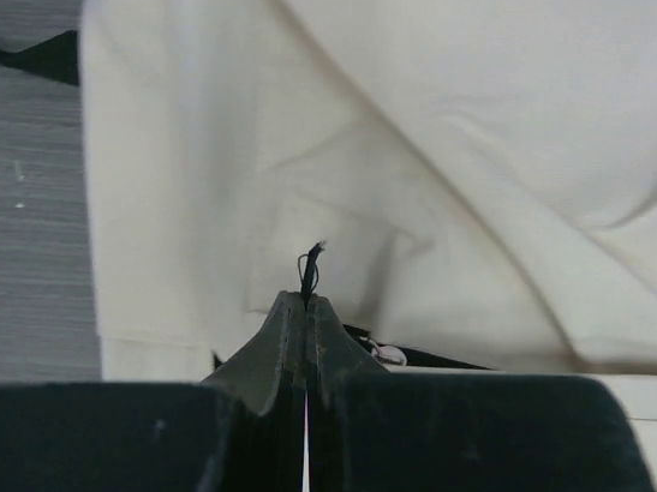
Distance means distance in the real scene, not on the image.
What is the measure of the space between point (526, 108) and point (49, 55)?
21.1cm

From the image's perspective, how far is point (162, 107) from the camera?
0.585 ft

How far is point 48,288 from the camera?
0.240 meters

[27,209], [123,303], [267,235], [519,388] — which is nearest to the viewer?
[519,388]

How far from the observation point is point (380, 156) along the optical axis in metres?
0.160

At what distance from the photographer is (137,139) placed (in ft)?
0.609

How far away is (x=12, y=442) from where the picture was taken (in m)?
0.031

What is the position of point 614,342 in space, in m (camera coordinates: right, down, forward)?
(0.099, 0.034, 0.165)

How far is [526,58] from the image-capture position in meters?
0.152

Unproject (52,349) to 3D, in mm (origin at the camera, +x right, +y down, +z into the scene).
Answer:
(-147, 55, 244)

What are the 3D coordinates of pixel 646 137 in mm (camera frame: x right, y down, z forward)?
(101, -35, 152)

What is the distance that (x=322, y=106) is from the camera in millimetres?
158

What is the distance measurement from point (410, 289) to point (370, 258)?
1.7cm

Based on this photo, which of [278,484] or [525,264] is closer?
[278,484]

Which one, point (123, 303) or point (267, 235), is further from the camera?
point (123, 303)

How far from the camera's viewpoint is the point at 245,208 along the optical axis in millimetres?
175

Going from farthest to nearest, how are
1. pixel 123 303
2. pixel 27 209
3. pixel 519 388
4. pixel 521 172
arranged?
pixel 27 209, pixel 123 303, pixel 521 172, pixel 519 388

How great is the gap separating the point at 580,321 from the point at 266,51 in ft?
0.457

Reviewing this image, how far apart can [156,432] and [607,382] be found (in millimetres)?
183

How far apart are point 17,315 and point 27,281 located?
1.9 centimetres

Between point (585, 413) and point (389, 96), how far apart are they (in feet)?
0.428

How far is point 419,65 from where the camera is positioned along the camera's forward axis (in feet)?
0.490

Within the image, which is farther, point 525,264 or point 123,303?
point 123,303
